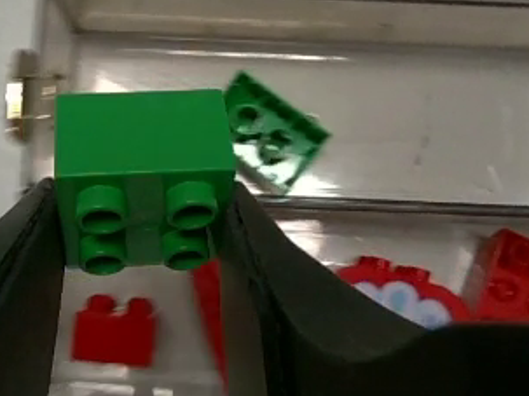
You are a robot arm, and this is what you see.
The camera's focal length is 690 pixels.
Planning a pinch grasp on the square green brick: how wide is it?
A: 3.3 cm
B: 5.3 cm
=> A
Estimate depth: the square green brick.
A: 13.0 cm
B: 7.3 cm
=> A
